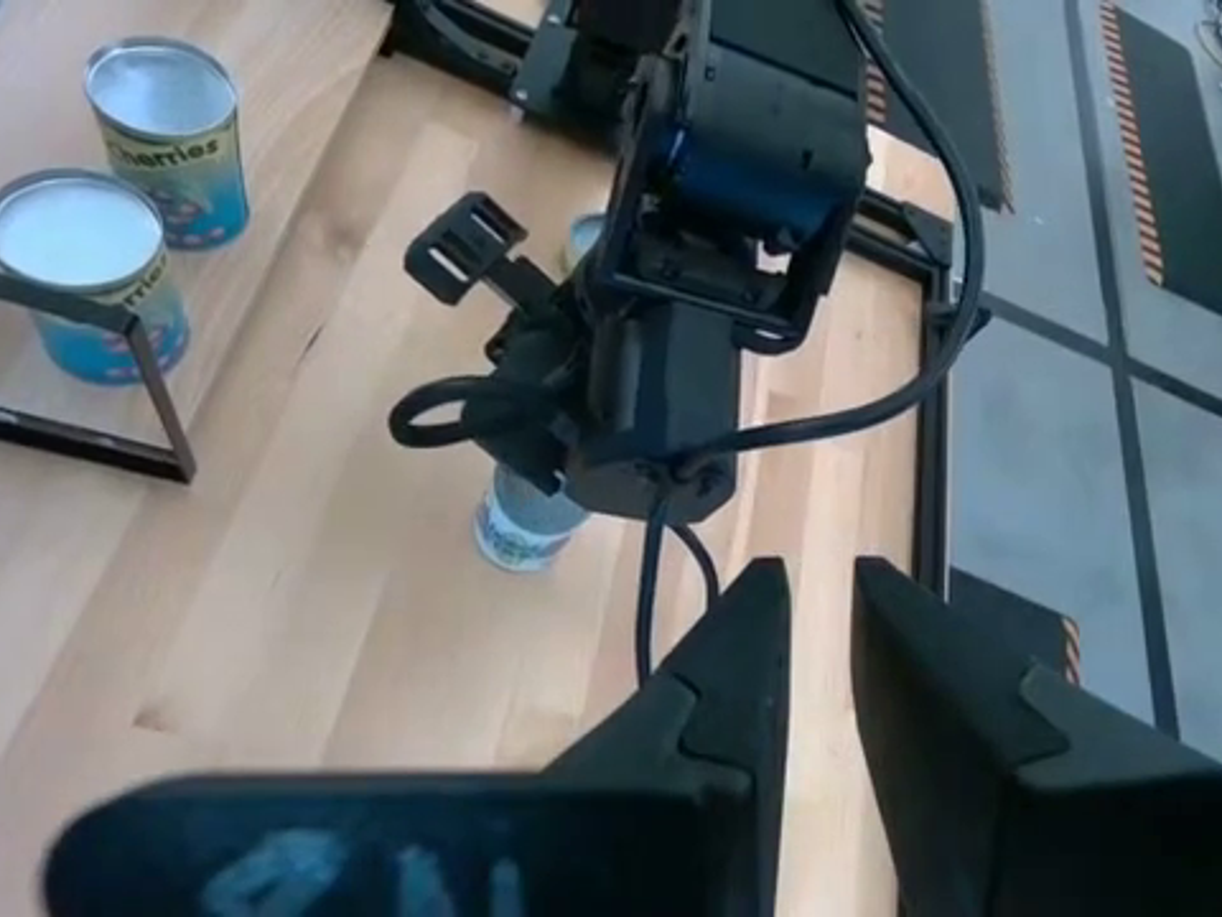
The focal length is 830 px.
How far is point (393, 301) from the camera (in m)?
0.589
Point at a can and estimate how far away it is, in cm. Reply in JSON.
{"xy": [159, 87], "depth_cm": 43.2}
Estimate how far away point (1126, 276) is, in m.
2.571
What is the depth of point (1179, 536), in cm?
217.2
